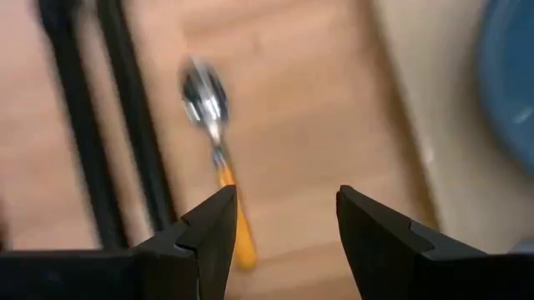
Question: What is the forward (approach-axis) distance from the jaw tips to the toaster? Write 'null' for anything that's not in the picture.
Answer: null

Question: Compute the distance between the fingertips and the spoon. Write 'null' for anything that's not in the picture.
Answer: ~16.1 centimetres.

